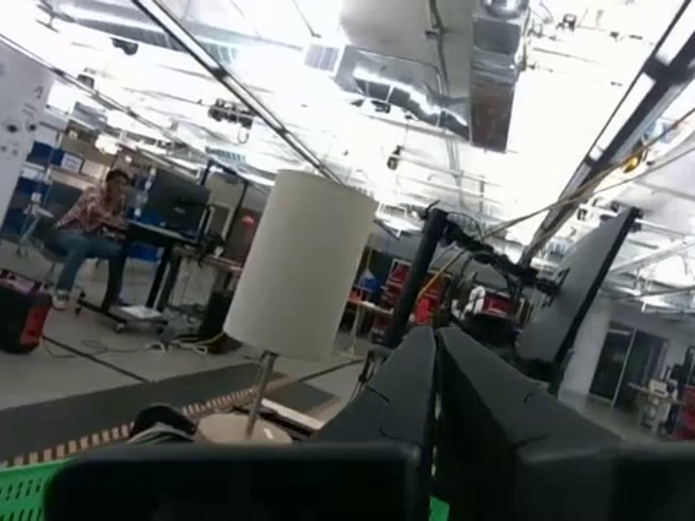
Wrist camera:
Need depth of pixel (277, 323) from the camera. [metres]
0.630 metres.
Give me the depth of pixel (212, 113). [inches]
Pixel (212, 113) sits about 214.2 inches away.
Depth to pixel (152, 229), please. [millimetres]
Looks like 4908 millimetres.
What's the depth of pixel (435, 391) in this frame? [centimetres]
Approximately 7.5 centimetres.
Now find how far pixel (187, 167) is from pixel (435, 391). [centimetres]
roughly 586.4 centimetres
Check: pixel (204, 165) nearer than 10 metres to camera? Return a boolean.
True
